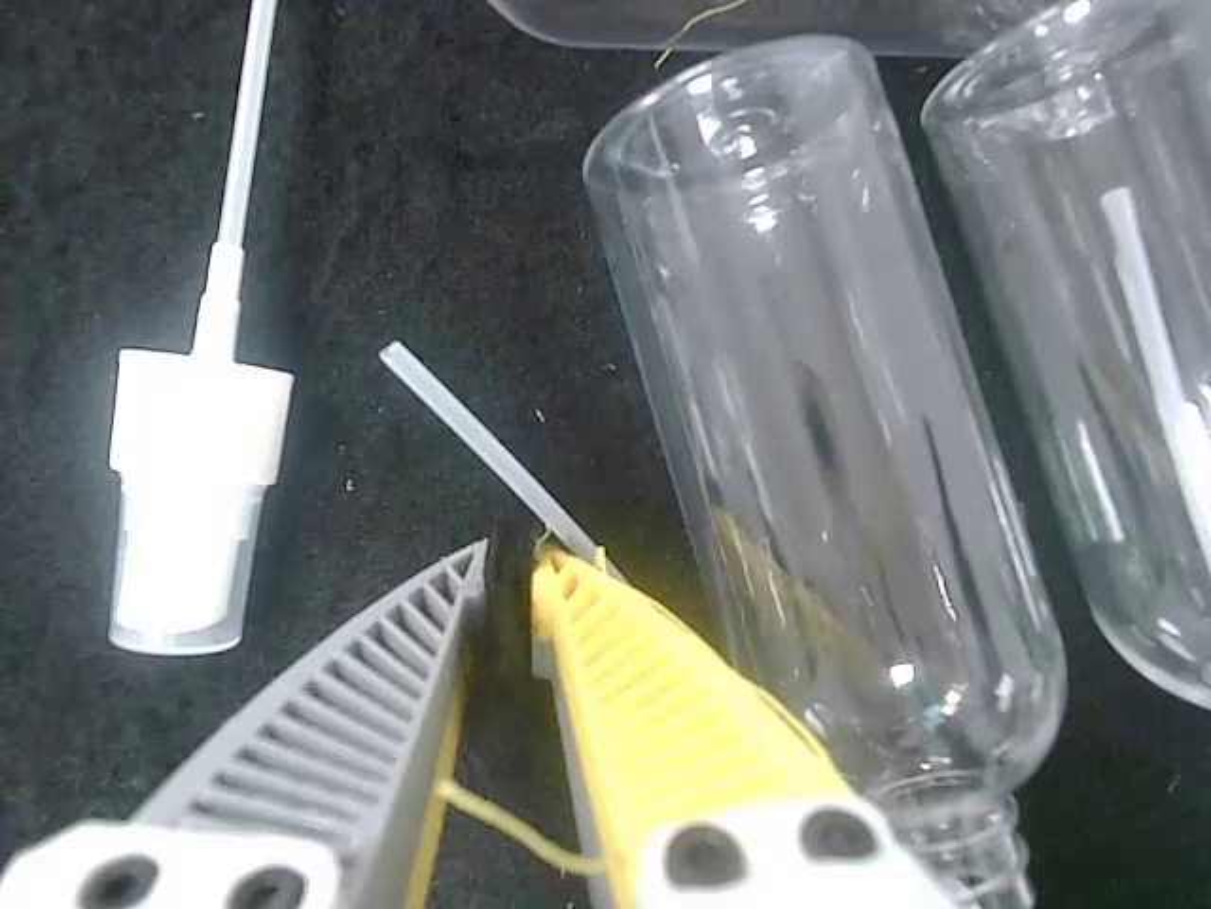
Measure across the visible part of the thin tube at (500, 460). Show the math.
True size ≈ 5.0 cm
Edge pixels: (386, 346), (597, 558)
Size in the image = sqrt((597 - 386)^2 + (558 - 346)^2) = 299 px
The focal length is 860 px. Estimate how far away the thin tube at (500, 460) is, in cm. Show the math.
Depth = focal length * true size / size in the image = 860 * 5.0 / 299 = 14.4 cm
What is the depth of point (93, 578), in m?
0.142
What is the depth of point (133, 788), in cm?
13.8
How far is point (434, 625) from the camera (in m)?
0.111
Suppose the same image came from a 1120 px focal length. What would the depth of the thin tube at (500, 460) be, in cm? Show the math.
Depth = focal length * true size / size in the image = 1120 * 5.0 / 299 = 18.7 cm
